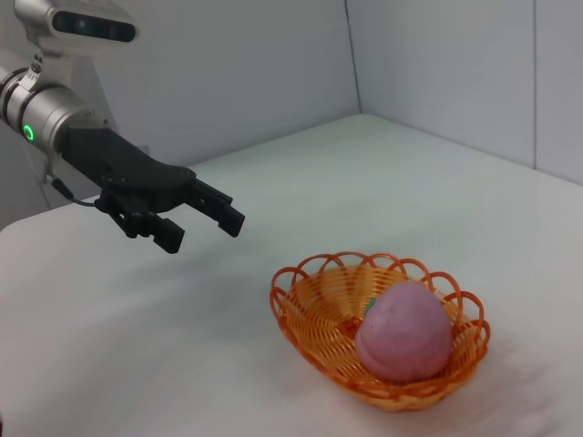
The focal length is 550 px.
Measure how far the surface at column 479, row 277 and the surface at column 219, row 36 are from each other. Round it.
55 cm
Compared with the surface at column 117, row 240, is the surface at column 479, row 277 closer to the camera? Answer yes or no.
yes
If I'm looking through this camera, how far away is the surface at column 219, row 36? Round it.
82 cm
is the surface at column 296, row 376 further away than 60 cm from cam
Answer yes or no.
no
